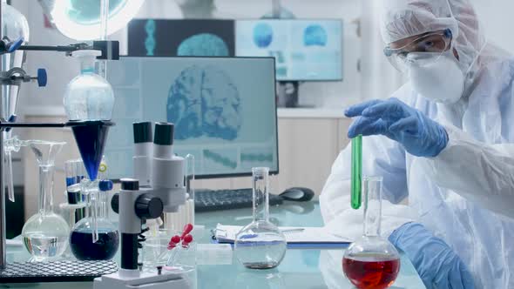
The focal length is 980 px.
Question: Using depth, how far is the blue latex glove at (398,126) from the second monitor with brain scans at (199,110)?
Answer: about 0.69 meters

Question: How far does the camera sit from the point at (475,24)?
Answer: about 2.03 meters

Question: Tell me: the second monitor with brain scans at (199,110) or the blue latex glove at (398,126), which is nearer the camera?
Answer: the blue latex glove

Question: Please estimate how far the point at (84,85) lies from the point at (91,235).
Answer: about 0.31 meters

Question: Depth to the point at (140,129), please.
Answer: about 1.42 meters

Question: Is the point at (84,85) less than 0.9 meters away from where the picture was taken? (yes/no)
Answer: no

